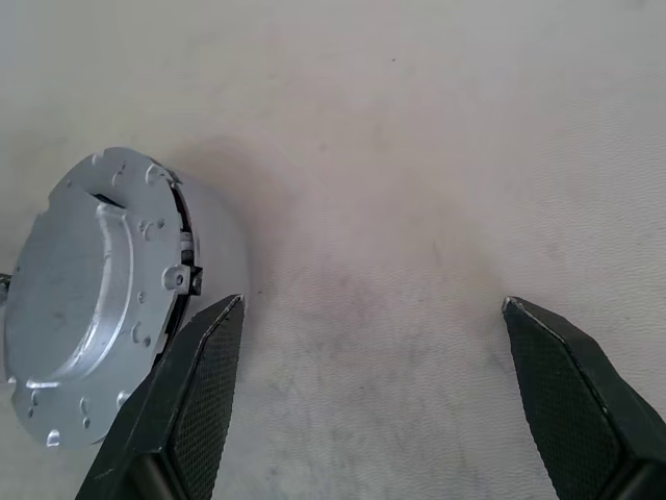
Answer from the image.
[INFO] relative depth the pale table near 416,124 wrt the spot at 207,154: -3 cm
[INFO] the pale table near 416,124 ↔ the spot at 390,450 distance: 9 cm
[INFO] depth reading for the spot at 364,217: 13 cm
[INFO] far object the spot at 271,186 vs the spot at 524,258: The spot at 271,186
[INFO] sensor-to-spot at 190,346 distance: 8 cm
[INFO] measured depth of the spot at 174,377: 7 cm
